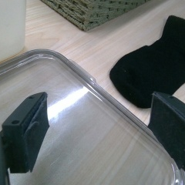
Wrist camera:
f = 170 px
> Pick the farther one: the surface at (124, 148) or the flat sock located at (163, 69). Answer in JSON.
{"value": "flat sock located at (163, 69)"}
> I'm trying to figure out if the surface at (113, 21) or the surface at (144, 149) is closer to the camera. Which? Answer in JSON.
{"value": "surface at (144, 149)"}
> Say which is more distant from the camera: the surface at (90, 45) or the surface at (108, 30). Answer in JSON.
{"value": "surface at (108, 30)"}
